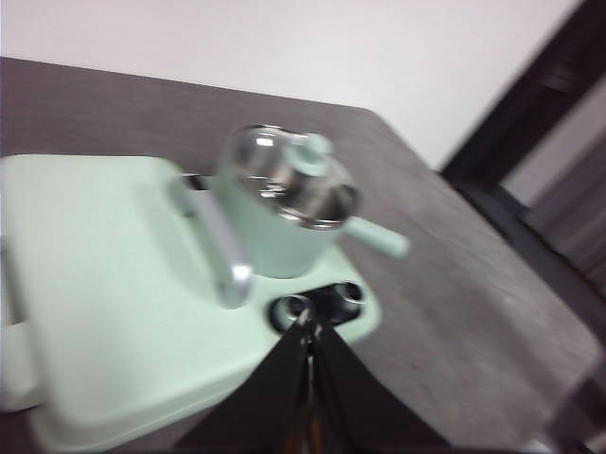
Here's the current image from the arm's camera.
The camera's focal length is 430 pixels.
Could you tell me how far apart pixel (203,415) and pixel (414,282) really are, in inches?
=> That's roughly 16.2 inches.
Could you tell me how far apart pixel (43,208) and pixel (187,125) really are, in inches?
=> That's roughly 14.9 inches.
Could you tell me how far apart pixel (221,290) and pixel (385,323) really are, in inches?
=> That's roughly 11.6 inches.
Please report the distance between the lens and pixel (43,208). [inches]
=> It's about 13.7 inches away.
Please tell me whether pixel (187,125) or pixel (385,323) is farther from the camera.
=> That's pixel (187,125).
